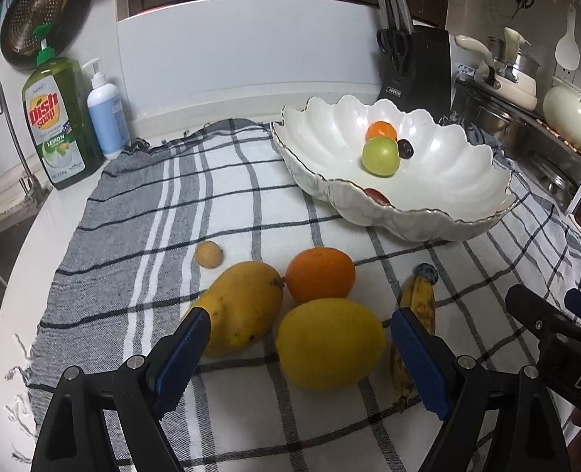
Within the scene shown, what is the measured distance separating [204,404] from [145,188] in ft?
0.876

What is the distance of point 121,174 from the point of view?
0.307 m

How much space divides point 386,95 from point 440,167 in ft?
0.745

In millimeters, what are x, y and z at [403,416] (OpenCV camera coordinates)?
(72, 116, 122)

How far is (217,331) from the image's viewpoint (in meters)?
0.139

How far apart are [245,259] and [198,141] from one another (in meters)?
0.248

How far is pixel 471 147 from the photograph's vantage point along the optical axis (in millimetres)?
278

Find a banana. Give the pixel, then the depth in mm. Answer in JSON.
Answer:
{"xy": [422, 299], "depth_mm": 158}

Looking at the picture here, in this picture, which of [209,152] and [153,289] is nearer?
[153,289]

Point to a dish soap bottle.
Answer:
[60,124]

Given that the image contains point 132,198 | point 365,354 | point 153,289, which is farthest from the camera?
point 132,198

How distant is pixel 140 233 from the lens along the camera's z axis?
0.234 metres

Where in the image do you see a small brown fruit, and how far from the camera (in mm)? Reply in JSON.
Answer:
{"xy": [209, 253], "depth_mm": 198}

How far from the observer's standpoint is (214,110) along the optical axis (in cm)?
42.2

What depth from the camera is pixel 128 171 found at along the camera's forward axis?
316 mm

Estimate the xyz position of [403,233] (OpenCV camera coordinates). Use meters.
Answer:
(0.091, -0.002, 0.194)

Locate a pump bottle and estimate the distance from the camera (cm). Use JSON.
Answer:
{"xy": [106, 114], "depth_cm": 30.1}

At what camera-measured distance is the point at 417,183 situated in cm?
29.5

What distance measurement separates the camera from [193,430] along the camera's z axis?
11.6 cm

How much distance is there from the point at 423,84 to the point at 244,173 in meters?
0.383

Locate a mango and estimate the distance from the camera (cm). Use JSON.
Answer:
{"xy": [243, 307], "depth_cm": 14.7}

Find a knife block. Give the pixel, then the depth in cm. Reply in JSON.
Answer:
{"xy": [418, 69], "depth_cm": 35.3}

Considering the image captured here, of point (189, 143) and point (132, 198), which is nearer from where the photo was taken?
point (132, 198)
